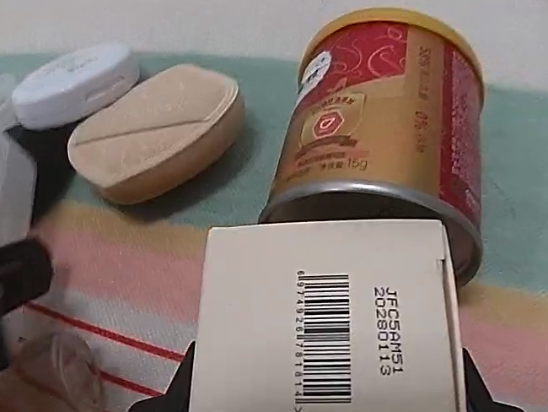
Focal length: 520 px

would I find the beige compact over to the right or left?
Left.
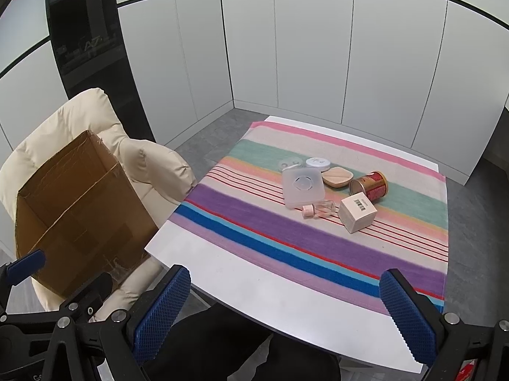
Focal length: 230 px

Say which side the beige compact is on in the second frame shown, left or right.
Right.
